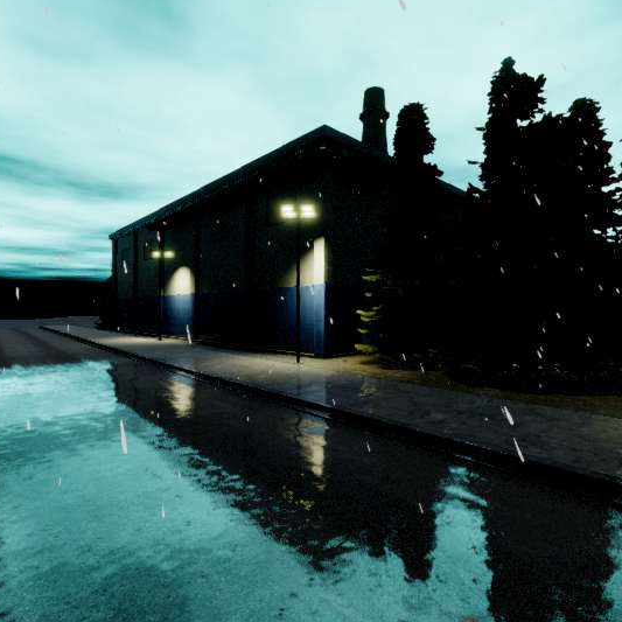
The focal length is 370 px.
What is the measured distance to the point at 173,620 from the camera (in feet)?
14.4

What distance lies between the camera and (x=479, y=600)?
14.9ft

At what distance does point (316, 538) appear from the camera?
231 inches

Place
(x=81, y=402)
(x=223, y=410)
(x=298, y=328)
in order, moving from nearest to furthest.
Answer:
(x=223, y=410) < (x=81, y=402) < (x=298, y=328)

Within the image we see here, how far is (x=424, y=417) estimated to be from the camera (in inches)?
447

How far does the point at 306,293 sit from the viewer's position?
27919 millimetres

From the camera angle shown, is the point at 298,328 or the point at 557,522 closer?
the point at 557,522

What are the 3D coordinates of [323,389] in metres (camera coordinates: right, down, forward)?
(0.56, 3.25, 15.50)

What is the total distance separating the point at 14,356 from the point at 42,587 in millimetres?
30781

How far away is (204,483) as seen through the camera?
778 centimetres

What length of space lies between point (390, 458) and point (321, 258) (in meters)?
18.5

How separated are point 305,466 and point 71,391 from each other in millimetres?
13112

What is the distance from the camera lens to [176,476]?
8128mm

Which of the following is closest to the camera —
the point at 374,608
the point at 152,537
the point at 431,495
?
the point at 374,608

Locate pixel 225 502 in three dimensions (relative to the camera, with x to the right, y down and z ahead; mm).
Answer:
(-1563, 3546, 7016)

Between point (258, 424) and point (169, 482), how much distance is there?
161 inches

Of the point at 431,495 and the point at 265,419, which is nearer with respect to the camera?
the point at 431,495

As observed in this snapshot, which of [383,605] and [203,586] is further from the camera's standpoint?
[203,586]

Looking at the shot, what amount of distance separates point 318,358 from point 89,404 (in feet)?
48.5

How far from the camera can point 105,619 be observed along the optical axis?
14.6 feet

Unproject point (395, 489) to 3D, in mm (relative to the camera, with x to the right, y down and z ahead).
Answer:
(1675, 3539, 7385)

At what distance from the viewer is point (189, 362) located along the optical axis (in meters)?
23.6

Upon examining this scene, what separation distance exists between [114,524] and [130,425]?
5879 mm
